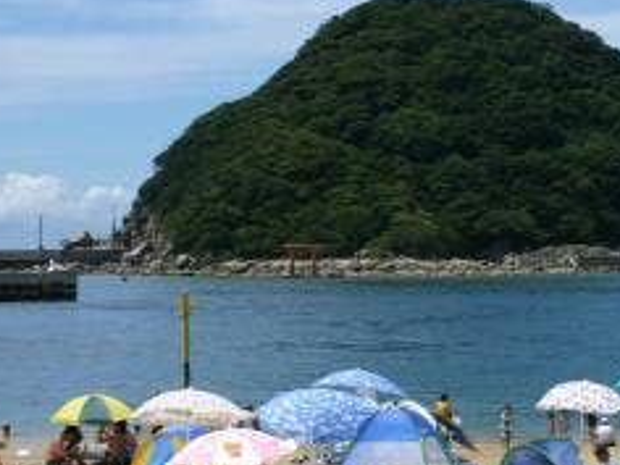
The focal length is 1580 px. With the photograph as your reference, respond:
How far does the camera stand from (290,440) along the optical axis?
70.6ft

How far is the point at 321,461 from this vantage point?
25017 millimetres

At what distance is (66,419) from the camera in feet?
78.3

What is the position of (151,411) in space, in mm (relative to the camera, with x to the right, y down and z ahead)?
(-2352, 2668, 24005)

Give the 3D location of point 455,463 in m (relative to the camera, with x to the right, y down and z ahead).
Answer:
(2.01, 3.19, 21.72)

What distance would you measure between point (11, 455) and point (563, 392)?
10.5 meters

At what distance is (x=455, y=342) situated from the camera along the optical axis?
64390mm

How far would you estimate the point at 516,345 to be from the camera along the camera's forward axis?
62.0 meters

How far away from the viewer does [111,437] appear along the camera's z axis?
23.8m

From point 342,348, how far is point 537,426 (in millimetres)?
28357

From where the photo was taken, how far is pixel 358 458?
21460 mm

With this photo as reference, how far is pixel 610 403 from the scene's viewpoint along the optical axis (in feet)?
82.3

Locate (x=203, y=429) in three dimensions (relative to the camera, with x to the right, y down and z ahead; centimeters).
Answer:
(-158, 296, 2409)

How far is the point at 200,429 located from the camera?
24018 mm
